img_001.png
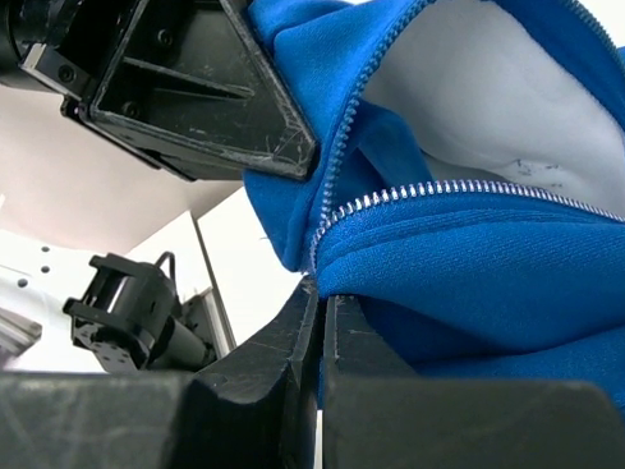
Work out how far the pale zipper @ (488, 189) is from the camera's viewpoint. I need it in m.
0.140
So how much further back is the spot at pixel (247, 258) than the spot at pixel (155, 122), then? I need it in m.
0.437
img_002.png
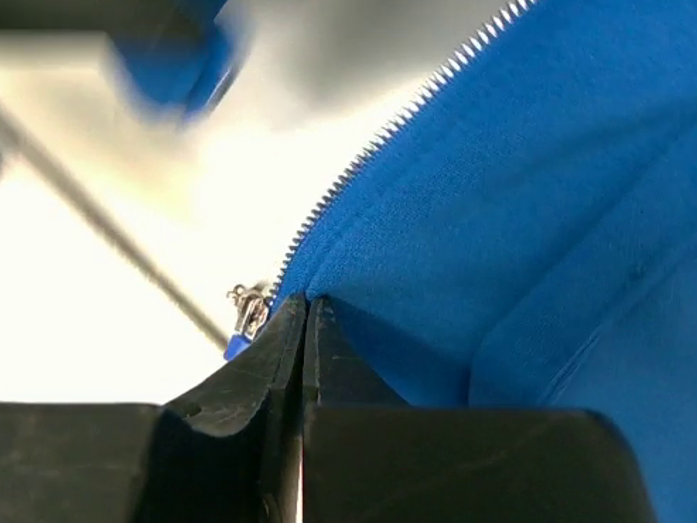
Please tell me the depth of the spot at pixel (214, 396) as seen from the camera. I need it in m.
0.081
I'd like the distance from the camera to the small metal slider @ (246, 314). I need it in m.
0.262
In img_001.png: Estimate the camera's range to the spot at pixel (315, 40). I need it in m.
0.159
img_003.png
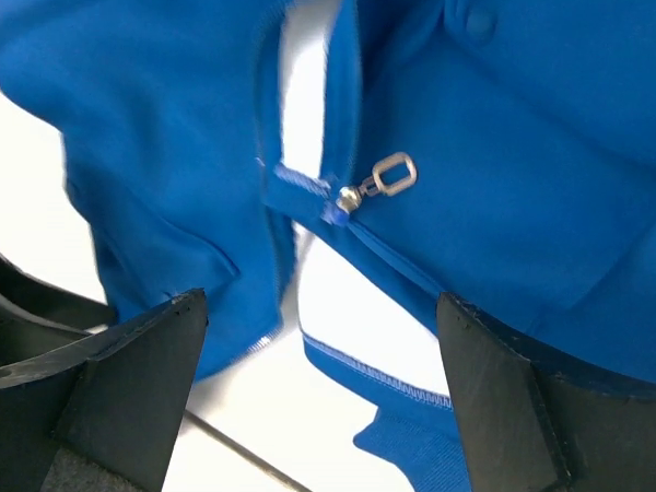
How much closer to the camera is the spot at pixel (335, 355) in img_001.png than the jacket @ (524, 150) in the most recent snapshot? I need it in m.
0.144
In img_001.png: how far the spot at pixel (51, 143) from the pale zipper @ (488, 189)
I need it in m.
0.677
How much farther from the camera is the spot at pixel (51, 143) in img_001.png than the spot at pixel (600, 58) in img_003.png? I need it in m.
0.470
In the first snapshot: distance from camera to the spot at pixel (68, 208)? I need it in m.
0.731
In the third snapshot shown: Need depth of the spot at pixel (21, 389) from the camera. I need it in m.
0.065
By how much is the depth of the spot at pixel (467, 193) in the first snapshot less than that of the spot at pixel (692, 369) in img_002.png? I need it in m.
0.053
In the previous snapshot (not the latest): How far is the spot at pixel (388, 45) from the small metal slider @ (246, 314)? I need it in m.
0.136
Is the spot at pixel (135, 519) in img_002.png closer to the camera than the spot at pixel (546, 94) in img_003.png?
yes
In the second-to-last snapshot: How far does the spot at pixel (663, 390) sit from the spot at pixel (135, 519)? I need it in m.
0.202
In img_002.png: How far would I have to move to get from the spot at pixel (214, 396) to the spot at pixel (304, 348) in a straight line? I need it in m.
0.028
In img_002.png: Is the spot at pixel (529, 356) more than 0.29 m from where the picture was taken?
no
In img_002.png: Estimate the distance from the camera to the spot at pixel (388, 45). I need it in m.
0.225
